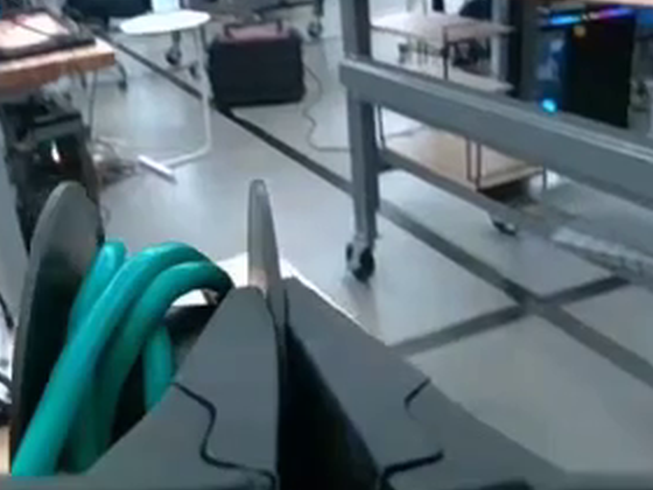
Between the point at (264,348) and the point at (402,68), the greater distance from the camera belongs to the point at (402,68).
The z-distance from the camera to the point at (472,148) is 7 ft.
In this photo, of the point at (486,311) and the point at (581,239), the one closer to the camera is the point at (581,239).
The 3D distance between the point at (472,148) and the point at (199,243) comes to 4 ft.
